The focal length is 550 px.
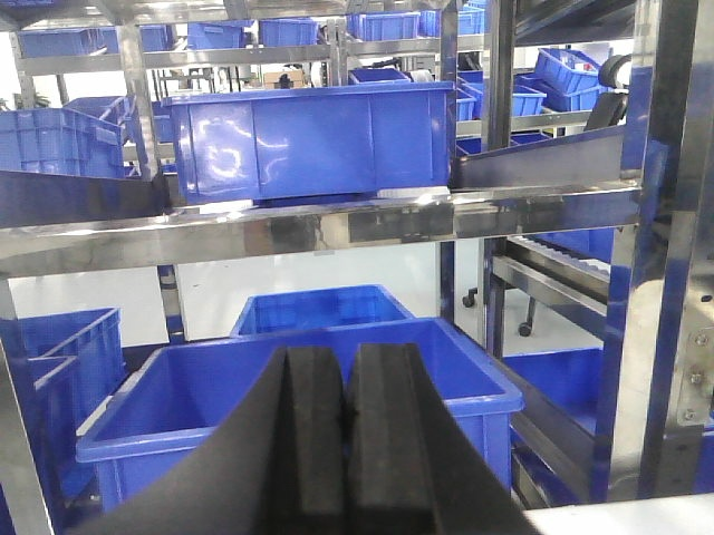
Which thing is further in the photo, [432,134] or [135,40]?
[135,40]

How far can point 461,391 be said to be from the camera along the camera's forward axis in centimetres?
74.2

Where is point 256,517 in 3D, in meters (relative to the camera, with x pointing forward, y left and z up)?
(0.062, 0.010, -0.031)

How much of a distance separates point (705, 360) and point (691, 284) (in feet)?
0.321

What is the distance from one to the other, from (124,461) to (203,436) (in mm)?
82

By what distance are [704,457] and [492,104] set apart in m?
0.654

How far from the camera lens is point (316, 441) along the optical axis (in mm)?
88

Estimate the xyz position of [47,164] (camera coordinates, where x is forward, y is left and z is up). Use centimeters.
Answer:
(86.8, 46.1, 12.4)

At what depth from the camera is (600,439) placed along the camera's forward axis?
2.045 feet

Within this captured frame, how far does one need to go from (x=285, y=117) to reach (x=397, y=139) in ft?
0.599

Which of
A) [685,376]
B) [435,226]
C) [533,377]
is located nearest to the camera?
[435,226]

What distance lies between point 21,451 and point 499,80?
92.1 centimetres

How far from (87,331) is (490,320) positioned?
0.846 metres

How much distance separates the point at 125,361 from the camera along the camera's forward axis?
1.270 metres

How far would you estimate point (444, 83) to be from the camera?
850 millimetres

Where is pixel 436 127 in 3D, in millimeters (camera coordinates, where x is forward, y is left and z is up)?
(890, -150, 188)

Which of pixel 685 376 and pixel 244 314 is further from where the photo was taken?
pixel 244 314

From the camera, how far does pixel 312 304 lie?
1305mm

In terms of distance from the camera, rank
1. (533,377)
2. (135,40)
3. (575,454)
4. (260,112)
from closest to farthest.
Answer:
(575,454) < (260,112) < (135,40) < (533,377)

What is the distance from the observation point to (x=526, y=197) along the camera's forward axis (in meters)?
0.515

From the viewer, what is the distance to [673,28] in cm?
48.9

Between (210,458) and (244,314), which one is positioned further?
(244,314)

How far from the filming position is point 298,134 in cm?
87.0
